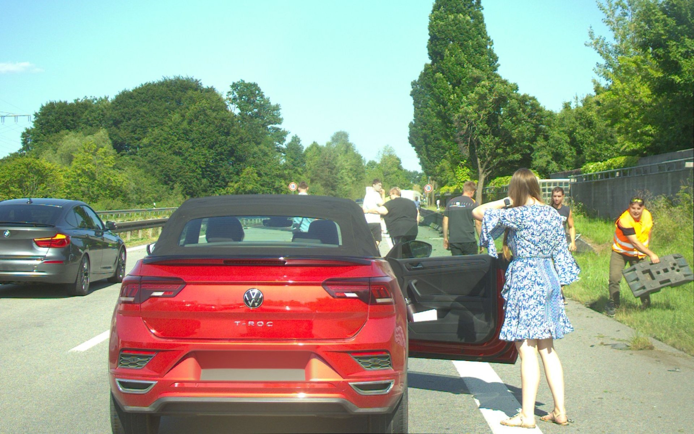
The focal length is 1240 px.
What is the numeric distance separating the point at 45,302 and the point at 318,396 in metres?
11.4

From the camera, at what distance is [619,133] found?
46.2m

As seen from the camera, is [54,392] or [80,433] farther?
[54,392]

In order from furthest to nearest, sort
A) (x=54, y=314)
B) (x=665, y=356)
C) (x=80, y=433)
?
(x=54, y=314)
(x=665, y=356)
(x=80, y=433)

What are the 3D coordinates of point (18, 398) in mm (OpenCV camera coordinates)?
(-2464, 1390, 9360)

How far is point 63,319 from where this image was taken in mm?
15223

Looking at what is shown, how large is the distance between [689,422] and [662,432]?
41 centimetres

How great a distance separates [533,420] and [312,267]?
6.87ft

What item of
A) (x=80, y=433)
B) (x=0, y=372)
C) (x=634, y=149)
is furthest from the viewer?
(x=634, y=149)

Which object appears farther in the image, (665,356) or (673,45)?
(673,45)

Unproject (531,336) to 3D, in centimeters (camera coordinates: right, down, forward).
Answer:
(122, 80, 805)

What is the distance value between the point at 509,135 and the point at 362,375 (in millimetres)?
47295

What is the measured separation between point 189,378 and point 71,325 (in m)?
7.99

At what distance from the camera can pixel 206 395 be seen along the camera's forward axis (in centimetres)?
680

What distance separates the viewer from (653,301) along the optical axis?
16.2 meters

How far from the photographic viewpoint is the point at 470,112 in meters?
63.7

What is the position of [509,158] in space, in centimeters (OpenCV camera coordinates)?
(723, -235, 5428)

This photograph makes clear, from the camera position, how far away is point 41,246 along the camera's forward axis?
17.8m

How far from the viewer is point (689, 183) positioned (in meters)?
31.4

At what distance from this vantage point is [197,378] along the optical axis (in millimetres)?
6842

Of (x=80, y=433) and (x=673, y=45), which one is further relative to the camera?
(x=673, y=45)

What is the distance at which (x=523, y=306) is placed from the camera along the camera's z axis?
8125 millimetres

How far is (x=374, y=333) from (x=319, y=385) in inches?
30.2
